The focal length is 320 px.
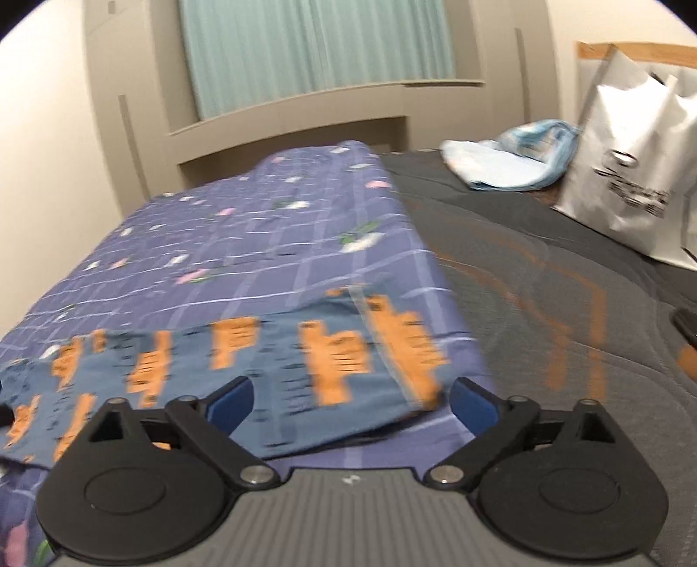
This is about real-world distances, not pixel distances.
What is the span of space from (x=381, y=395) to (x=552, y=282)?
0.288m

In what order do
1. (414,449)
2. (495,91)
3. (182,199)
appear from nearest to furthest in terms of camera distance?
(414,449)
(182,199)
(495,91)

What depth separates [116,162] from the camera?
1.534 metres

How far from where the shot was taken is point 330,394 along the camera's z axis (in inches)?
8.30

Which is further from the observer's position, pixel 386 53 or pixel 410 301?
pixel 386 53

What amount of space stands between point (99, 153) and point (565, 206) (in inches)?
94.75

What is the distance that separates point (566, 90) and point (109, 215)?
117.65 inches

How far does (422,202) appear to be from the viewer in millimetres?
641

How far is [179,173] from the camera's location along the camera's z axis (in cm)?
164.2

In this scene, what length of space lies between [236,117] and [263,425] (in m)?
1.811

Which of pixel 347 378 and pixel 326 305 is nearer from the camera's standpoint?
pixel 347 378

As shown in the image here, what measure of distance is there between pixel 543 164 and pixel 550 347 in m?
0.719

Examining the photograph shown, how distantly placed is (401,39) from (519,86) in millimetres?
840

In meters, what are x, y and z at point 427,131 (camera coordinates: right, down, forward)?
(0.415, -0.950, 1.590)

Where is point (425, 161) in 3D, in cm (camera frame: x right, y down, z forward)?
(24.4, -47.1, 99.4)

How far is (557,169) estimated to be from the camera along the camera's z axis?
63.0cm

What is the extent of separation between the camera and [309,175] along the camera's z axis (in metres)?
0.832

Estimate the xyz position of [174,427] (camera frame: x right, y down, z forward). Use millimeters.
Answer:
(-48, 34, 73)

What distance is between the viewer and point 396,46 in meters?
1.638

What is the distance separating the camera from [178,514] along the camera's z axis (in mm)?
40

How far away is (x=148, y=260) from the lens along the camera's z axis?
22.67 inches

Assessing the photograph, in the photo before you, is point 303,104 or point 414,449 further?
point 303,104

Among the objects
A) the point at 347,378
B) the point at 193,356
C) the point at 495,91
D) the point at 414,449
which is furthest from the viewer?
the point at 495,91
